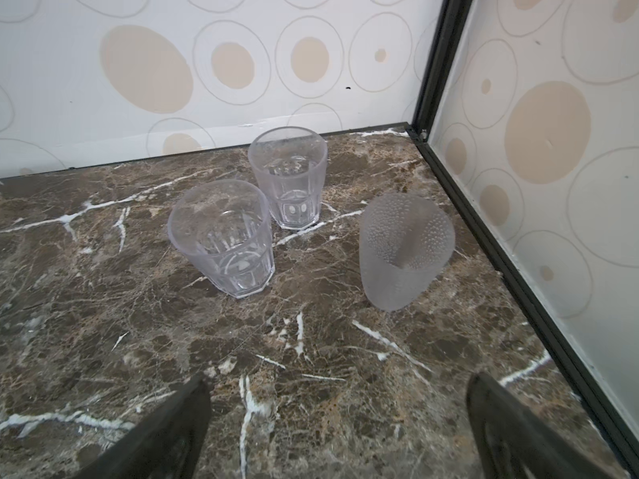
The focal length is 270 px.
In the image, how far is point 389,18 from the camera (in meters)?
0.379

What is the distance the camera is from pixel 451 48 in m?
0.393

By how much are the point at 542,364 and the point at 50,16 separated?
0.627m

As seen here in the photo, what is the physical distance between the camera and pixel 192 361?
0.259 metres

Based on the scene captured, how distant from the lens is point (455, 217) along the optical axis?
343 millimetres

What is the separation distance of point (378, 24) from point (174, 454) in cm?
48.0

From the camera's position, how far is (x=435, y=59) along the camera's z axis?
0.412 meters

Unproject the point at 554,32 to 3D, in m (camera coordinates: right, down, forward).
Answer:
(0.246, -0.203, 0.261)

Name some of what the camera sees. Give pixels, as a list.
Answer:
- dotted glass (402, 256)

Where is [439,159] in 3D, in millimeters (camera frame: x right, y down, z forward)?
(226, -142, 489)

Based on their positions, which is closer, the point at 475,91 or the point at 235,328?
the point at 235,328

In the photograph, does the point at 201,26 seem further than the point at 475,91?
No

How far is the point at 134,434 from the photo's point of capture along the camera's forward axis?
71 millimetres

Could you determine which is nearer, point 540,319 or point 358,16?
point 540,319

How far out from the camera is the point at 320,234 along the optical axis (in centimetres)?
33.8

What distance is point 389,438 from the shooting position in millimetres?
217

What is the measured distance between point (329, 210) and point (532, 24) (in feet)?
0.999

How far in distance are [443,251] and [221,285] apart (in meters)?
0.208
